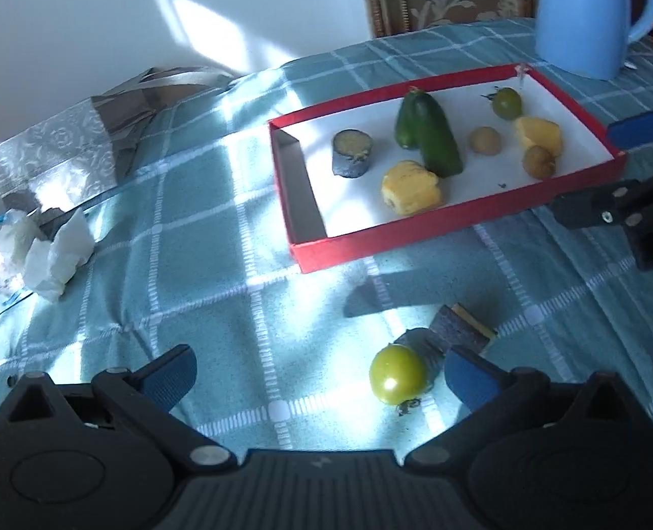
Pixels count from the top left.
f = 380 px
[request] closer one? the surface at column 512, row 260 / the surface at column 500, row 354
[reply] The surface at column 500, row 354.
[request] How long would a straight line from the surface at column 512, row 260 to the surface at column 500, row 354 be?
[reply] Approx. 7.4 centimeters.
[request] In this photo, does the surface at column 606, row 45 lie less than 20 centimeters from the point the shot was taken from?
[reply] No.
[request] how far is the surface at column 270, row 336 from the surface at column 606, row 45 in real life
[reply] Approx. 56.4 centimeters.
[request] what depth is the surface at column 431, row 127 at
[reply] Approx. 28.3 centimeters.
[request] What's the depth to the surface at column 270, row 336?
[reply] Approx. 25.7 centimeters.
